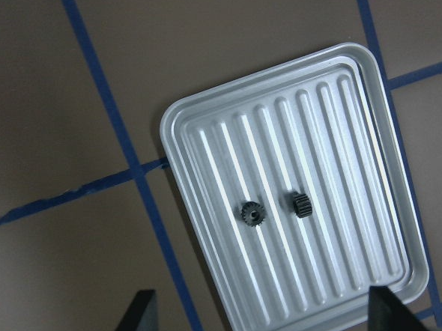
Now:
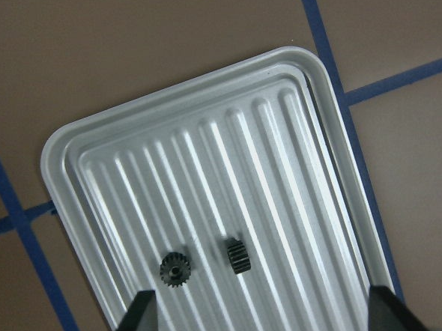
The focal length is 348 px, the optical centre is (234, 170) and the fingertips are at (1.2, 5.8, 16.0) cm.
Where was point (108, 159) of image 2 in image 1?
[205, 127]
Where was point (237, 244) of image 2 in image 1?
[302, 195]
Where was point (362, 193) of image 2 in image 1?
[400, 159]
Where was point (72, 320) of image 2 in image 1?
[172, 251]
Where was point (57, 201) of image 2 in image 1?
[170, 158]
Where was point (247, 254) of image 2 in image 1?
[310, 202]
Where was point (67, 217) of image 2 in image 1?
[177, 171]
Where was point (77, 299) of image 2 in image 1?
[176, 236]
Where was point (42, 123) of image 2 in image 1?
[157, 98]
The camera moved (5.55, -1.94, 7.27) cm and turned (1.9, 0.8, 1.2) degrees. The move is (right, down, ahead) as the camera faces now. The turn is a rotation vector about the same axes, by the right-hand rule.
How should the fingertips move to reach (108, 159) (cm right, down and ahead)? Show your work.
Match in image 1: (205, 127)
Lens distortion: small
With the camera's turn undone = (205, 127) rotated by (-1.9, -0.8, -1.2) degrees = (199, 139)
Shift in x = 199 - 108 = 91 px
Pixels from centre = 199 - 234 = -35 px
Depth = (focal length * move right - pixels from centre * move ahead) / shift = (348 * 5.55 - (-35) * 7.27) / 91 = (1931.4 - (-254.45)) / 91 = 2185.85 / 91 = 24.0 cm
Right of the camera = (x - centre x) * depth / focal length = (108 - 234) * 24.0 / 348 = -8.7 cm
Down from the camera = (y - centre y) * depth / focal length = (159 - 170) * 24.0 / 348 = -0.8 cm
From the fingertips = (right, down, depth) - fingertips = (-8.7, -0.8, 24.0) - (1.2, 5.8, 16.0) = (-9.9, -6.6, 8.0) cm
Between the fingers? no
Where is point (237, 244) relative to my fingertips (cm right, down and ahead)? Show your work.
Match in image 1: (302, 195)
Lens distortion: small
With the camera's turn undone = (302, 195) rotated by (-1.9, -0.8, -1.2) degrees = (298, 205)
Shift in x = 298 - 237 = 61 px
Pixels from centre = 298 - 234 = 64 px
Depth = (focal length * move right - pixels from centre * move ahead) / shift = (348 * 5.55 - 64 * 7.27) / 61 = (1931.4 - 465.28) / 61 = 1466.12 / 61 = 24.0 cm
Right of the camera = (x - centre x) * depth / focal length = (237 - 234) * 24.0 / 348 = 0.2 cm
Down from the camera = (y - centre y) * depth / focal length = (244 - 170) * 24.0 / 348 = 5.1 cm
From the fingertips = (right, down, depth) - fingertips = (0.2, 5.1, 24.0) - (1.2, 5.8, 16.0) = (-1.0, -0.7, 8.0) cm
Between the fingers? no
